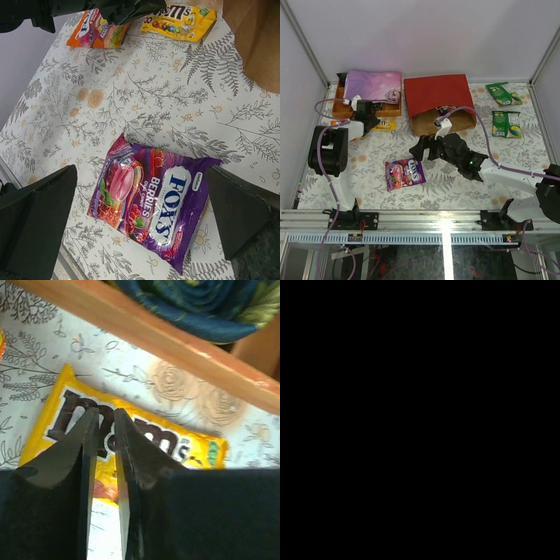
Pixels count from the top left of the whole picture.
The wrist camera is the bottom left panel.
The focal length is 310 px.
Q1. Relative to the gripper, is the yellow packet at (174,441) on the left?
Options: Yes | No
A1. No

